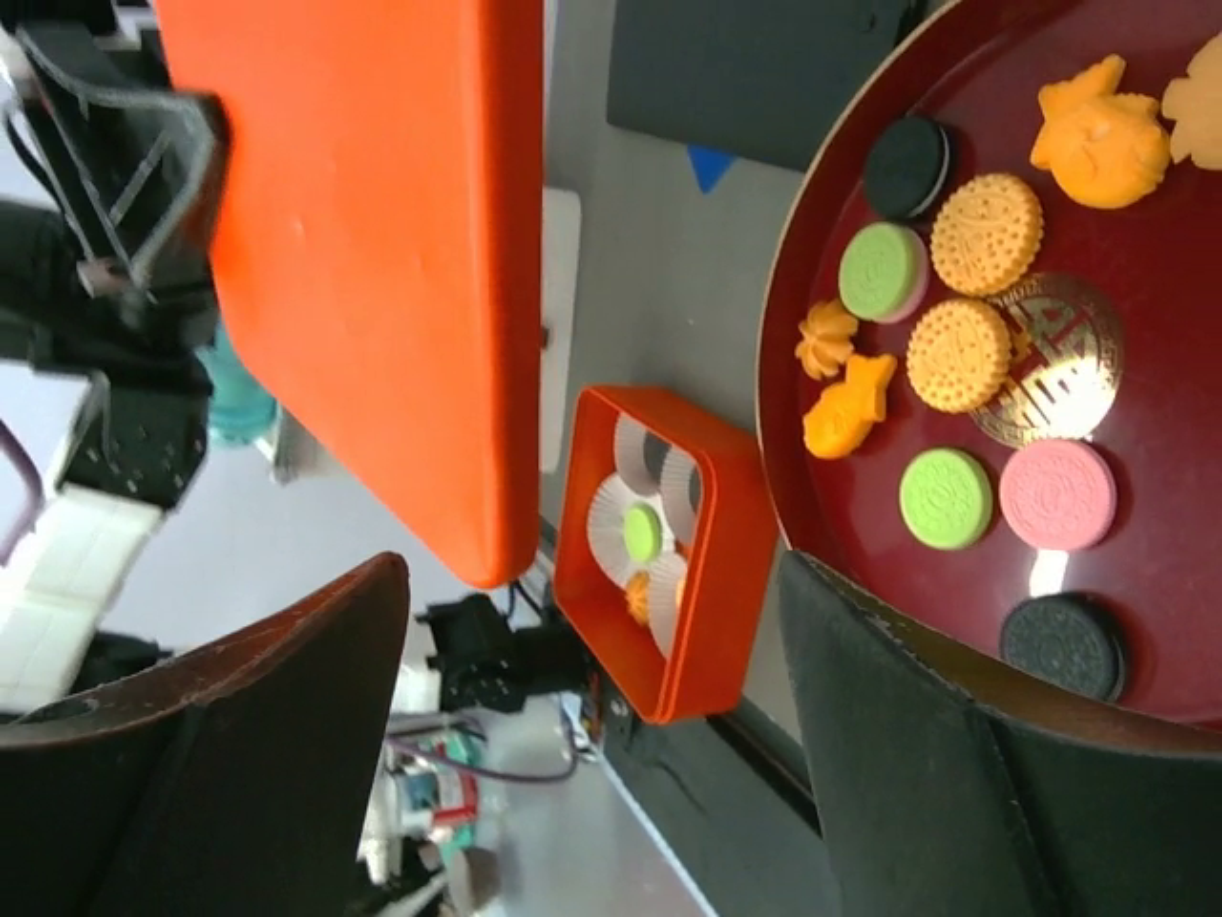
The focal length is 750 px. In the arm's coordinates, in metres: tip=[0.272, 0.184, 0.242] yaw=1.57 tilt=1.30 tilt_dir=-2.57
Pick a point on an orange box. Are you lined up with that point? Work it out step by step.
Orange box: pixel (697, 682)
Where the gripper would land if lowered vertically: (1181, 549)
Gap right in the picture ≈ -0.259 m
Gap up in the picture ≈ -0.092 m
Picture right, in the arm's axes = (cos(yaw), sin(yaw)) = (cos(1.57), sin(1.57)) = (0.001, 1.000)
Picture up, in the arm's axes = (-sin(yaw), cos(yaw)) = (-1.000, 0.001)
Move = gap right · picture right + gap up · picture up = -0.259 · (0.001, 1.000) + (-0.092) · (-1.000, 0.001) = (0.092, -0.259) m
Goal = tip + move = (0.272, 0.184) + (0.092, -0.259) = (0.364, -0.075) m
Distance to move = √(0.092² + (-0.259)²) = 0.275 m
Lined up (within 0.02 m)? 0.275 ≥ 0.02, so no
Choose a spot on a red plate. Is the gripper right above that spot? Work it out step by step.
Red plate: pixel (1121, 316)
Where the gripper would land if lowered vertically: (1181, 549)
Gap right in the picture ≈ -0.013 m
Gap up in the picture ≈ 0.084 m
Picture right, in the arm's axes = (cos(yaw), sin(yaw)) = (cos(1.57), sin(1.57)) = (0.001, 1.000)
Picture up, in the arm's axes = (-sin(yaw), cos(yaw)) = (-1.000, 0.001)
Move = gap right · picture right + gap up · picture up = -0.013 · (0.001, 1.000) + 0.084 · (-1.000, 0.001) = (-0.084, -0.013) m
Goal = tip + move = (0.272, 0.184) + (-0.084, -0.013) = (0.188, 0.171) m
Distance to move = √((-0.084)² + (-0.013)²) = 0.085 m
Lined up (within 0.02 m)? 0.085 ≥ 0.02, so no
